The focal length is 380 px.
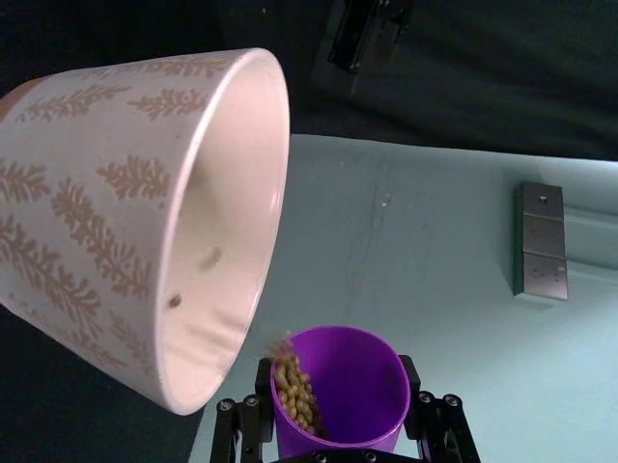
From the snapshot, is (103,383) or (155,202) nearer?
(155,202)

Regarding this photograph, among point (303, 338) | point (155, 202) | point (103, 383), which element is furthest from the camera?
point (103, 383)

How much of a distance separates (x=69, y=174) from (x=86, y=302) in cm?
3.4

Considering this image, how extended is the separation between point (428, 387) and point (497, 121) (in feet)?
1.88

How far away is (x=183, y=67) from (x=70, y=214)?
0.05 meters

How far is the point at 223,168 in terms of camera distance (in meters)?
0.20

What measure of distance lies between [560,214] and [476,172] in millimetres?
195

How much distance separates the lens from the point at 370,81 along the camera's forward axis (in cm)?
82.7

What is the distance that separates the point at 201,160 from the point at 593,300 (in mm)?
867

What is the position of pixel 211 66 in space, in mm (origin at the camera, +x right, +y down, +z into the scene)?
(-27, -46, 106)

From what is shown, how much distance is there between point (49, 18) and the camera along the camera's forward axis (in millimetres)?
137

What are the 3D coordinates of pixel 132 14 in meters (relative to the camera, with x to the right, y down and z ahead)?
(-0.084, -0.104, 0.180)

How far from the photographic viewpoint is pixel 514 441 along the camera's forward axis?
2.178ft

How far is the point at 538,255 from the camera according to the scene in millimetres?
768

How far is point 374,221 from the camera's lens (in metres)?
0.83

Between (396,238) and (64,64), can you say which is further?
(396,238)

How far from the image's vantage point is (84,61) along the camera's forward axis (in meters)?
0.16

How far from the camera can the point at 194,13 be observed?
23.3 centimetres

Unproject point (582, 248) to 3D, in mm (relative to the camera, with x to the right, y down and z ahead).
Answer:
(586, 35, 805)

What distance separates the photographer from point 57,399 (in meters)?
0.19

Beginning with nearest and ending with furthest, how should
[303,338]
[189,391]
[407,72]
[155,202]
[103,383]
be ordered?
[155,202]
[189,391]
[303,338]
[103,383]
[407,72]

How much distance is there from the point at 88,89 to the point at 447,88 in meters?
0.82

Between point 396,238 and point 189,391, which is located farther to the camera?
point 396,238
